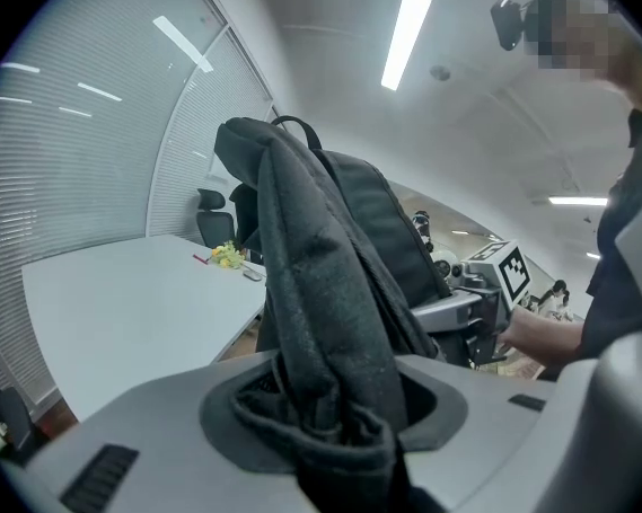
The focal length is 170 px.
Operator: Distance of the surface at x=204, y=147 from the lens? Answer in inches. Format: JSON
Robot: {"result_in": 44.0}
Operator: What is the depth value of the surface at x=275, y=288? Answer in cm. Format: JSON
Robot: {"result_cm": 8.7}
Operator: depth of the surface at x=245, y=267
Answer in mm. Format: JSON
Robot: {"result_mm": 904}
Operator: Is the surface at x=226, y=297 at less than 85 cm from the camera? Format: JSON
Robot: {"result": true}
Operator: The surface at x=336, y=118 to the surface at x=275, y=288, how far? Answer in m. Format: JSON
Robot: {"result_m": 3.440}
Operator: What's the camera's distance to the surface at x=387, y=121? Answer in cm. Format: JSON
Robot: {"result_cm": 240.6}
